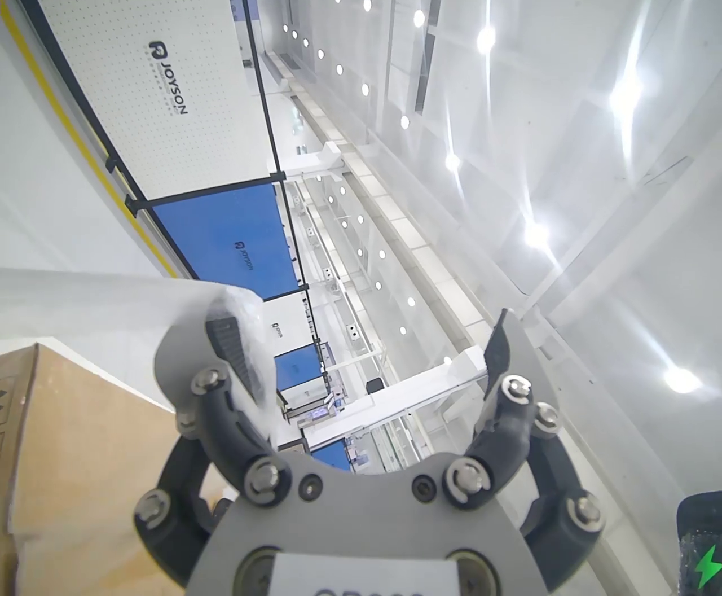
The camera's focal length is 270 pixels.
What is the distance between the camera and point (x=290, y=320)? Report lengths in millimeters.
3723
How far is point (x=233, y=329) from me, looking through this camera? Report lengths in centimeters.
10
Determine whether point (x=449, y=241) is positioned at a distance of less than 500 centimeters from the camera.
no
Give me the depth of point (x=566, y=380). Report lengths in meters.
4.84
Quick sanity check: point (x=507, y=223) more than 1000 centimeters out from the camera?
no
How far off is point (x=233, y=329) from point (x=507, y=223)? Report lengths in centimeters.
573
